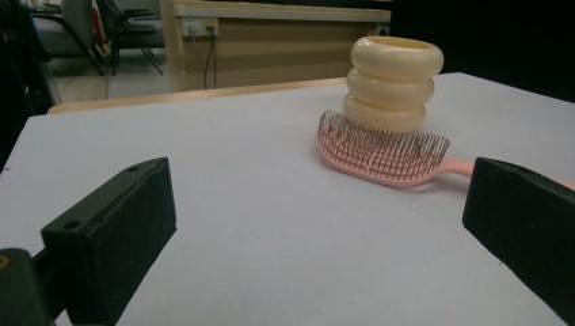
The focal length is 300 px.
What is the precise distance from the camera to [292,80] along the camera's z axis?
178.7 cm

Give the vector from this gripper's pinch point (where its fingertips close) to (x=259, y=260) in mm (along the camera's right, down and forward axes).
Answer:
(-27, 58, 71)

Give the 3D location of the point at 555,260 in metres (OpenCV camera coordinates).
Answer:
(0.064, 0.023, 0.070)

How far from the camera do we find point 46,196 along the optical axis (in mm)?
220

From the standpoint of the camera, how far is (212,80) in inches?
61.33

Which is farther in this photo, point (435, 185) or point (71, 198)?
point (435, 185)

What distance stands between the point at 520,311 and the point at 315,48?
1.76 m

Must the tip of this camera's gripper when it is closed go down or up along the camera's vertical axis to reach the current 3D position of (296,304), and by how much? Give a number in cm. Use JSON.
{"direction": "down", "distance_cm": 7.4}

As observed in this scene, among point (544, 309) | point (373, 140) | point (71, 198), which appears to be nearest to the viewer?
point (544, 309)

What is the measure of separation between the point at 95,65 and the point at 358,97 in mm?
3174

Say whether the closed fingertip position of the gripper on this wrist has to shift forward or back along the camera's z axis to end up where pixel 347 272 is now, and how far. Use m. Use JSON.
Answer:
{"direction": "forward", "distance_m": 0.068}

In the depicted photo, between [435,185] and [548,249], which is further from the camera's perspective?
[435,185]

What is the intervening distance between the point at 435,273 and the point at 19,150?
366 mm

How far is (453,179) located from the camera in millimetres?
279

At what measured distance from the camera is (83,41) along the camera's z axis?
2435 millimetres

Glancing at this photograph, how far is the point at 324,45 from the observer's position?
176.6cm

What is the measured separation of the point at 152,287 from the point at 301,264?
8.6 cm

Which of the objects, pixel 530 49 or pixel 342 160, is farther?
pixel 530 49

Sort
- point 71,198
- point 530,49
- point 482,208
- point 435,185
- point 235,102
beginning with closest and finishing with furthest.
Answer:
1. point 482,208
2. point 71,198
3. point 435,185
4. point 235,102
5. point 530,49

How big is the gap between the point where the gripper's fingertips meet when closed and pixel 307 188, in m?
0.14

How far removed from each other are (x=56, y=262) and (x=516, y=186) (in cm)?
11.2

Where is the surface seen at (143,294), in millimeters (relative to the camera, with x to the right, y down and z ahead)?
(-78, 70, 157)

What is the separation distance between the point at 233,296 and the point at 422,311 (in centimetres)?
10.3

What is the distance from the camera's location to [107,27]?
2.93 m

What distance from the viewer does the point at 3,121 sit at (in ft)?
3.50

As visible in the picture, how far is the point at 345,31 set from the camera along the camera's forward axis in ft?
5.85

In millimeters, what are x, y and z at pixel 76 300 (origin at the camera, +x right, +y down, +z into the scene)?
(-42, 27, 58)
